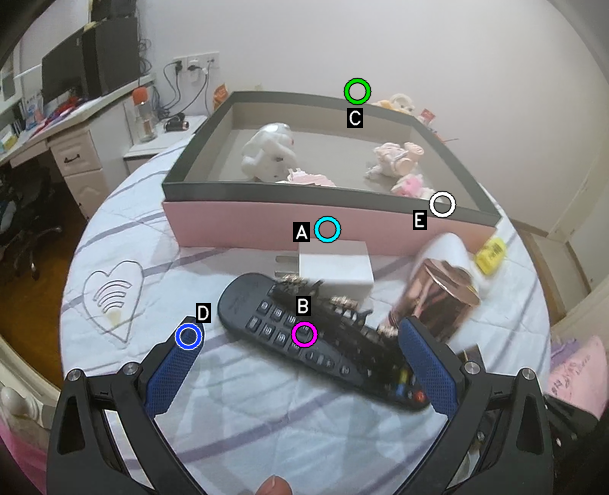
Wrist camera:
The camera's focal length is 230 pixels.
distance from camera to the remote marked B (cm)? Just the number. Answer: 12.6
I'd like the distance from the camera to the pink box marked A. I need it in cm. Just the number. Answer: 16.0
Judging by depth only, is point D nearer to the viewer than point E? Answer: Yep
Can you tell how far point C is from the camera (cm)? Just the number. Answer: 91.9
